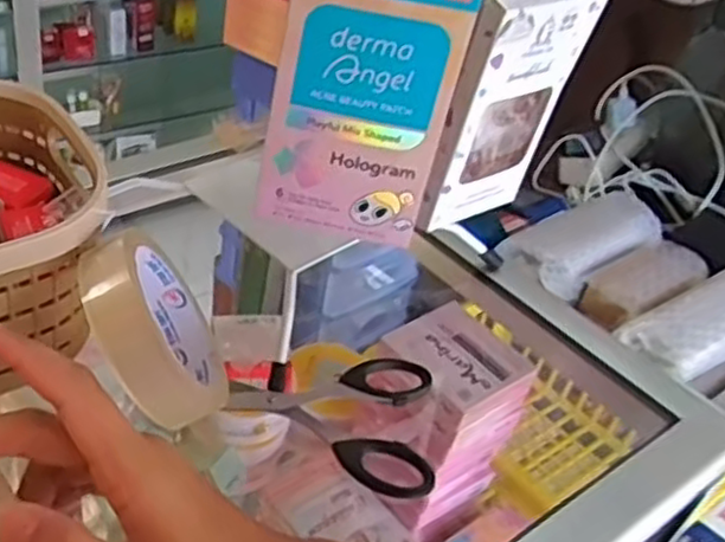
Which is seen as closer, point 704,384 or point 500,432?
point 500,432

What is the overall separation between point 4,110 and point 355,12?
0.214 meters

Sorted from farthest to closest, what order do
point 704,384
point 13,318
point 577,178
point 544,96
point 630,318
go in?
1. point 577,178
2. point 704,384
3. point 630,318
4. point 544,96
5. point 13,318

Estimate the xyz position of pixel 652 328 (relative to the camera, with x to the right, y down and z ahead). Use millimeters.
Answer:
(242, 48, 731)

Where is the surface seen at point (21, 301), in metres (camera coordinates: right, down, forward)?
(-0.155, 0.014, 0.343)

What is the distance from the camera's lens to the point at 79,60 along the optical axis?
6.055ft

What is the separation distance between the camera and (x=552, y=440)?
0.766 meters

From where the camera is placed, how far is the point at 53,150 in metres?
0.423

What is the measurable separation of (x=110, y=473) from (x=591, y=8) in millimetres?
298

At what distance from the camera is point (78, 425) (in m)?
0.259

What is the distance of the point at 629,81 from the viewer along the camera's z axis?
3.867 feet

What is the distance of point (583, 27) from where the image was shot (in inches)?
15.40

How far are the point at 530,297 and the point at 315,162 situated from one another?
0.198 metres

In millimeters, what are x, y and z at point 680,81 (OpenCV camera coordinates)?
(405, -249, 1105)

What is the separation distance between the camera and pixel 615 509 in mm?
794

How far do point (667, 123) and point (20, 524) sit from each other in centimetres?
108.5

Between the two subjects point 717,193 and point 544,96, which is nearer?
point 544,96

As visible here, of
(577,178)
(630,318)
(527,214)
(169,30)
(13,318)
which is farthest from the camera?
(169,30)

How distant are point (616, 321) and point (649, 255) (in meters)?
0.094

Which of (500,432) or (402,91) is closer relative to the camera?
(402,91)

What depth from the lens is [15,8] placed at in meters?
1.586

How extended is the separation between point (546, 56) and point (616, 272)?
43.7cm

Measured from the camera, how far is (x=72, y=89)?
1.867m
